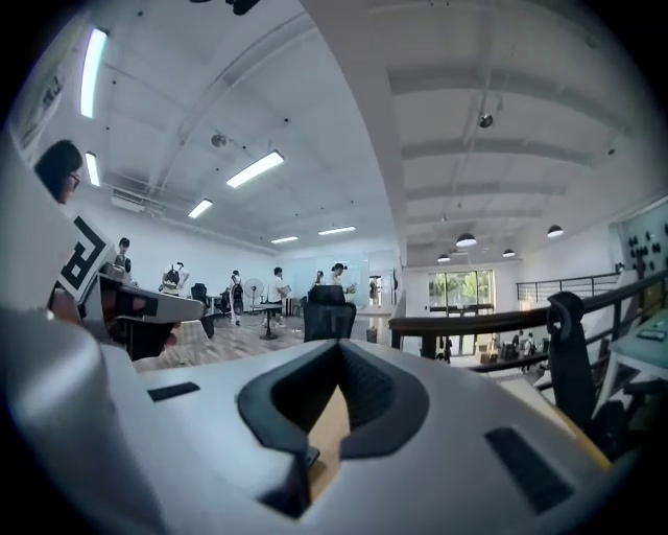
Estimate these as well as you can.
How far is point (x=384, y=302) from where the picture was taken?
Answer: 514.3 cm
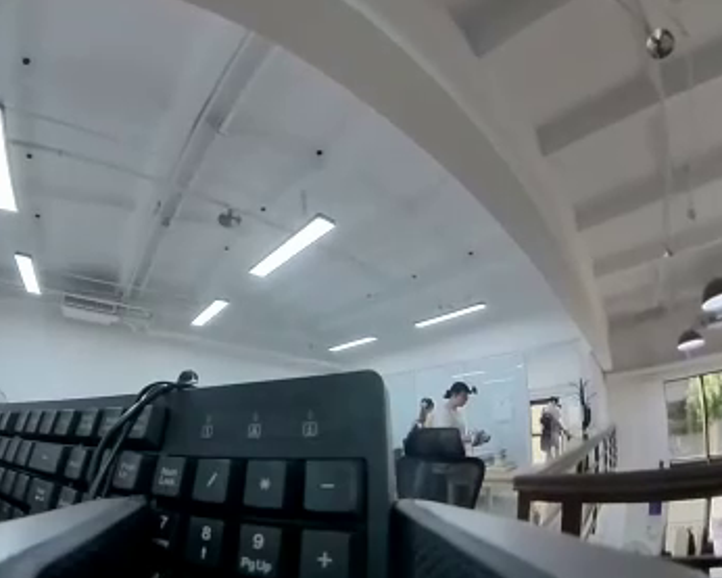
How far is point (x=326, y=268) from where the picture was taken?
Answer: 495.2 cm
